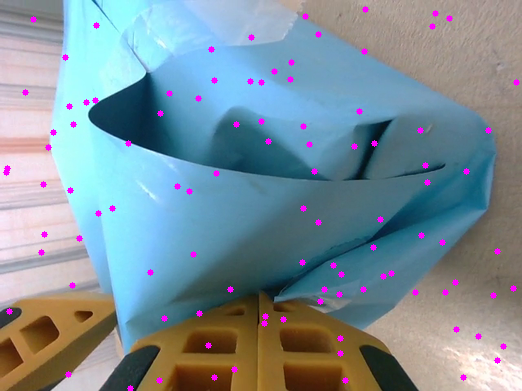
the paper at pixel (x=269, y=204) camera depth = 6.8 centimetres
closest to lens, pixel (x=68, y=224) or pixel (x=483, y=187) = pixel (x=483, y=187)
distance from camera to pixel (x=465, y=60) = 8.8 centimetres
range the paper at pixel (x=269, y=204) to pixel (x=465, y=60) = 7.0 centimetres
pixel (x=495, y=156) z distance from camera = 8.3 centimetres
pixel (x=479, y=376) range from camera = 9.4 centimetres
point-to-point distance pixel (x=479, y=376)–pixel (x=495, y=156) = 6.5 centimetres
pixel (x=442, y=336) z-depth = 10.2 centimetres
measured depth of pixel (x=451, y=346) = 10.0 centimetres
